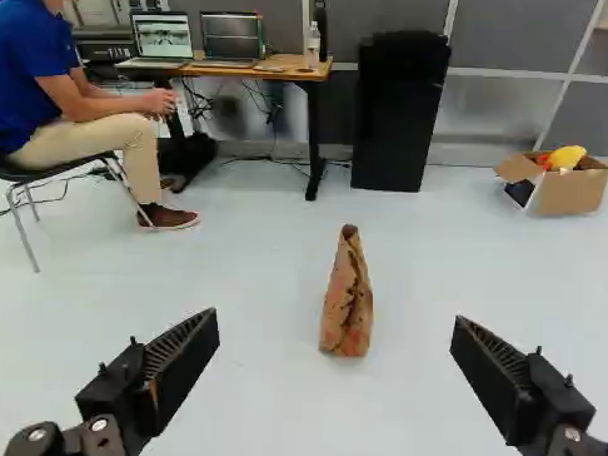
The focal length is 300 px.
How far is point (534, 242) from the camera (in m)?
1.58
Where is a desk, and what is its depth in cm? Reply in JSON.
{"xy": [287, 69], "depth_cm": 140.5}
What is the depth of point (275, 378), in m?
1.00
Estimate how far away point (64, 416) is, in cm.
89.3
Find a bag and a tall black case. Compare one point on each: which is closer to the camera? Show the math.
Bag: pixel (348, 297), depth ≈ 91.9 cm
Tall black case: pixel (400, 115), depth ≈ 165.7 cm
Depths: 91.9 < 165.7
Answer: bag
